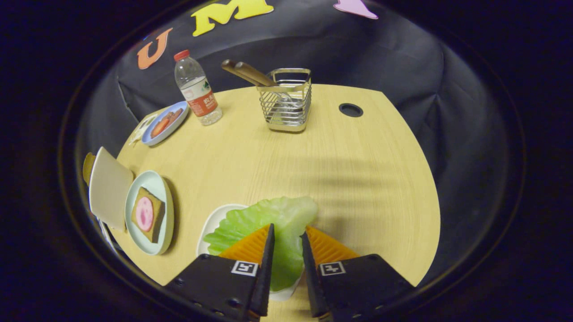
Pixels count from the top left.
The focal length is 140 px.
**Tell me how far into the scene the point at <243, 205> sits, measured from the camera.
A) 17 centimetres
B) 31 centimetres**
A

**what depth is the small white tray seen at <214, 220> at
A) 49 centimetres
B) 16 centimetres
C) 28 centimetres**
B

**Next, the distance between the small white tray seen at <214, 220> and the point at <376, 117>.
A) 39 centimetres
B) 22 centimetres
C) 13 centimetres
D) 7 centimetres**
A

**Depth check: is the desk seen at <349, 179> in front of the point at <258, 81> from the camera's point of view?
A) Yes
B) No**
B

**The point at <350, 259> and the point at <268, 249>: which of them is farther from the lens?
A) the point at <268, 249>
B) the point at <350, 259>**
A

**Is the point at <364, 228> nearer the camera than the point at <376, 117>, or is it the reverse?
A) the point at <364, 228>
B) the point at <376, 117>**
A

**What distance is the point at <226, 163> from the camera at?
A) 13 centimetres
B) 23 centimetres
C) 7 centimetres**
B

